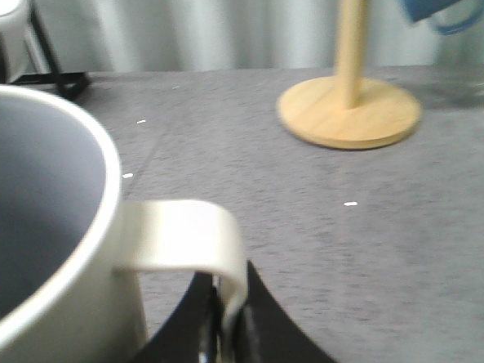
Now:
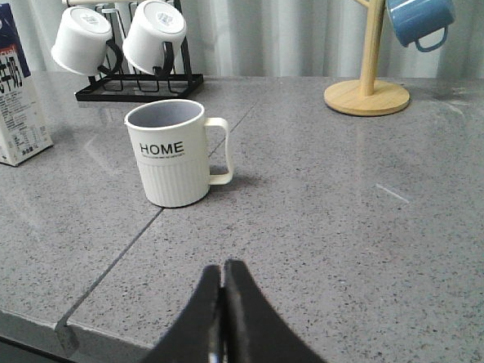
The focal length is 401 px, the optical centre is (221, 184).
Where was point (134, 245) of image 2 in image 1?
out of view
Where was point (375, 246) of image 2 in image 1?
out of view
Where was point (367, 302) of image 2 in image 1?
out of view
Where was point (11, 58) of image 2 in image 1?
out of view
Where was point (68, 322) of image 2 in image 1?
out of view
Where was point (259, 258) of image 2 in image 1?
out of view
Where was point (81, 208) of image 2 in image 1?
out of view
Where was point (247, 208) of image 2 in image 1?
out of view
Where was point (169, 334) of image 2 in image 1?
on the gripper
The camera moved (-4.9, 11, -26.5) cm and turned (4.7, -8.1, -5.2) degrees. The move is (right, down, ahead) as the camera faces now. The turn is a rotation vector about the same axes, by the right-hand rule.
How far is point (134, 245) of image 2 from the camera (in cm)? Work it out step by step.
In image 1: out of view, so can't triangulate
Depth ≈ 38.9 cm
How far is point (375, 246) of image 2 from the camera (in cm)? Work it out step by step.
In image 1: out of view, so can't triangulate
Depth ≈ 35.6 cm
